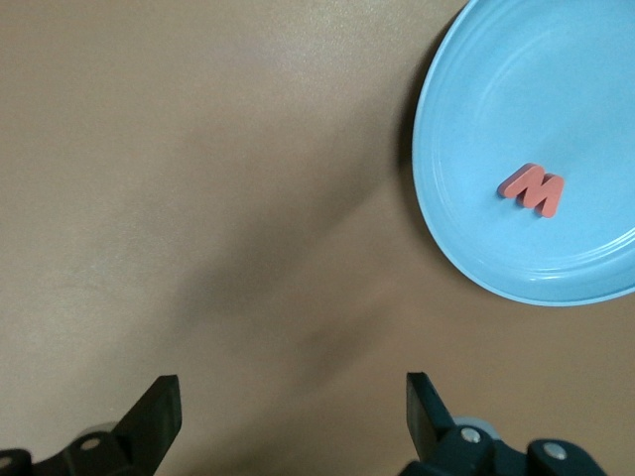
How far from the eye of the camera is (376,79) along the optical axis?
0.689 ft

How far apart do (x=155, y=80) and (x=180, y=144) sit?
3.5 cm

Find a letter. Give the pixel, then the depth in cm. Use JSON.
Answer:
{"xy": [534, 188], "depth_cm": 22.0}

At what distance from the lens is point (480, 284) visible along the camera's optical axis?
224 millimetres

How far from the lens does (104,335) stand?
261 millimetres

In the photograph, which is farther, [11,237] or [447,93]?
[11,237]

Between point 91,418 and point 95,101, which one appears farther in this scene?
point 91,418

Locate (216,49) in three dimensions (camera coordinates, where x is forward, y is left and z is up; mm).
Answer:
(204, 55, 102)

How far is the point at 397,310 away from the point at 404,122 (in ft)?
0.400

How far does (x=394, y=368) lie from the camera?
27.5 cm

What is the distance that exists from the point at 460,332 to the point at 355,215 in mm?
114

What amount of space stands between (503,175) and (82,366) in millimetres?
307

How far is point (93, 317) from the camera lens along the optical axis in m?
0.256

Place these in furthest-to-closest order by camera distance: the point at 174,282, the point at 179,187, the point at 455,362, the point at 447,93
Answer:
the point at 455,362
the point at 174,282
the point at 179,187
the point at 447,93

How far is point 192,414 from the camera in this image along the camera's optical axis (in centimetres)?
28.5

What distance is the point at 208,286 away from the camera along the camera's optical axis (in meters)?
0.250

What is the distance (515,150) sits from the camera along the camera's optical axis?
220 millimetres

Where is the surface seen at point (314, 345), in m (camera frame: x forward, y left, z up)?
(0.267, 0.004, -0.074)
